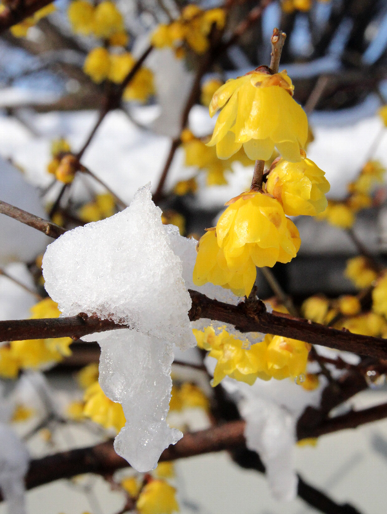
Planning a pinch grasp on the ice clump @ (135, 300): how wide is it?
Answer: 1.1 in
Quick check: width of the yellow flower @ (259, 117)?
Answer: 0.8 in
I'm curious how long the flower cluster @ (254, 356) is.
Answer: 1.1 in
